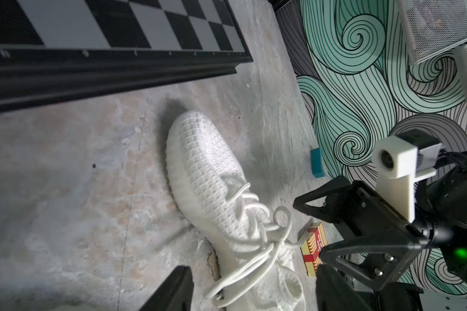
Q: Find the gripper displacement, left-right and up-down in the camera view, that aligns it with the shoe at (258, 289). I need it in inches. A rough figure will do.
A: right 0 inches / down 4 inches
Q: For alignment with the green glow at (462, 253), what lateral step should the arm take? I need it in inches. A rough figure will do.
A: right 10 inches
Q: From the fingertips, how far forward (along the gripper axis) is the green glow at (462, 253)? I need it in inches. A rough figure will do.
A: 4 inches
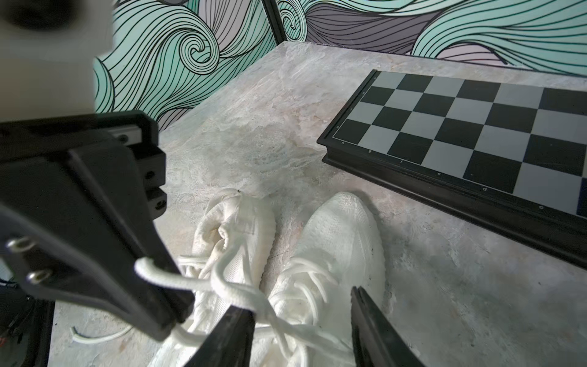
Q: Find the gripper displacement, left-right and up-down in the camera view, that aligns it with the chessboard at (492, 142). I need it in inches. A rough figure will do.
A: right 7 inches / up 1 inch
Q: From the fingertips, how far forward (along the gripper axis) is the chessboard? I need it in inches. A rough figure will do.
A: 5 inches
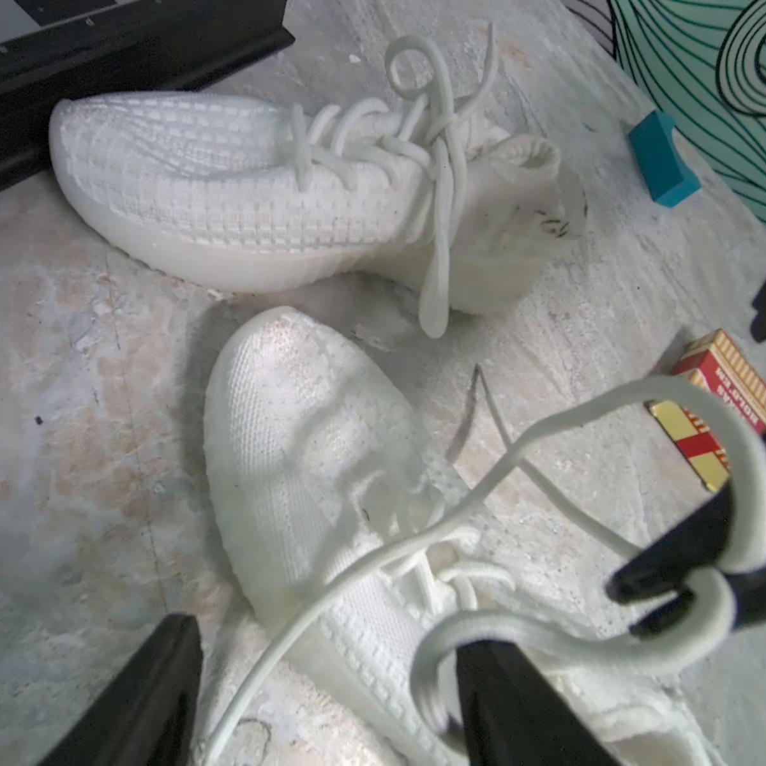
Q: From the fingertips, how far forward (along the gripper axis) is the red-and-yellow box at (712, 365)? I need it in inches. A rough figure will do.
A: 8 inches
